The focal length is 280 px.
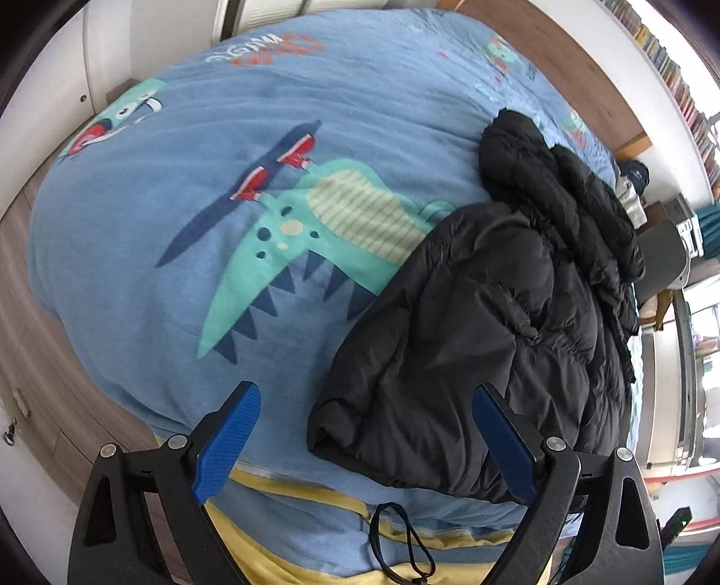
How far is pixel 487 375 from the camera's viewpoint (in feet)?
0.63

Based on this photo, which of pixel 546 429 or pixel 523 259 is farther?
pixel 523 259

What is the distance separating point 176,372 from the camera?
162mm

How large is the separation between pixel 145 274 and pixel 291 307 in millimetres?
123

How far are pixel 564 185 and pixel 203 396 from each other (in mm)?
532

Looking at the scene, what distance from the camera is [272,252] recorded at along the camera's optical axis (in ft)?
0.68

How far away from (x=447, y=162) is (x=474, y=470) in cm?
34.6

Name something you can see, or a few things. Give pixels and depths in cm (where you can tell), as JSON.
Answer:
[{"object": "blue dinosaur-print bedspread", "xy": [203, 189], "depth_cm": 20.0}, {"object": "black cord", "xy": [405, 545]}, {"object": "black puffer jacket", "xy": [486, 324], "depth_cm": 20.8}]

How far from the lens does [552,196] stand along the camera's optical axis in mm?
292

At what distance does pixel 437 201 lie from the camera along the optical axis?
0.957 feet

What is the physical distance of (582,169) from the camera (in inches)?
13.16

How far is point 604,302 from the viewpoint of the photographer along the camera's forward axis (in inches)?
12.59

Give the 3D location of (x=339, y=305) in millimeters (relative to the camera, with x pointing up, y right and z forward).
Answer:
(1, -21, 222)

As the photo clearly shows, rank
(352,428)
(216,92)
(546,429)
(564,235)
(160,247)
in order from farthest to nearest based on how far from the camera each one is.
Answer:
1. (564,235)
2. (216,92)
3. (546,429)
4. (160,247)
5. (352,428)

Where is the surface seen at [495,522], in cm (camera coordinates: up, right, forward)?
(-29.9, 18.0, 26.5)

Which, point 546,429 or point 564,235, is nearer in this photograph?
point 546,429

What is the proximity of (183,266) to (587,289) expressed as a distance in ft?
1.50

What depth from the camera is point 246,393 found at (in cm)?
9.7
